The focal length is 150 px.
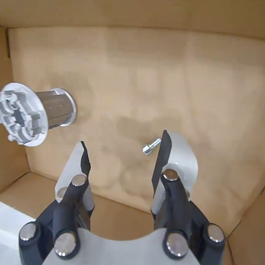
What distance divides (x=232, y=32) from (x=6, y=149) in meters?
0.272

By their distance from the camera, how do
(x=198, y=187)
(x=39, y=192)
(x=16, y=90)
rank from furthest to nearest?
(x=39, y=192) > (x=198, y=187) > (x=16, y=90)

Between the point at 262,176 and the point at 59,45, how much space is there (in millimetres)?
237

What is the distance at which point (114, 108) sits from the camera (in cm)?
15.8

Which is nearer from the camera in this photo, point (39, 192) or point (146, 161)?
point (146, 161)

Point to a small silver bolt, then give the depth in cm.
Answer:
(150, 146), 15.5 cm

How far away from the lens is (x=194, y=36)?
113 mm

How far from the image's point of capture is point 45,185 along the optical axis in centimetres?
22.0

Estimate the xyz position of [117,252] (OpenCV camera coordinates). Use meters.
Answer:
(-0.006, 0.047, 0.057)

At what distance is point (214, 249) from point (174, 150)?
51 millimetres

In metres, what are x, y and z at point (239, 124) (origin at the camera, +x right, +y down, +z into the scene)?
(0.090, -0.006, 0.124)

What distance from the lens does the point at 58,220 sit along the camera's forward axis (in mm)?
68

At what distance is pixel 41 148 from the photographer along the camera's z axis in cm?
21.6

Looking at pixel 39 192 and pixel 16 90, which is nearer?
pixel 16 90

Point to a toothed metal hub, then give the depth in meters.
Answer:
[27, 114], 0.116 meters

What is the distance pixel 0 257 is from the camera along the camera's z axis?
0.976ft

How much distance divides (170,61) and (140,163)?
0.360 feet

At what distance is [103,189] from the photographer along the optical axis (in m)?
0.209

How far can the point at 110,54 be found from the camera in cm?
13.9
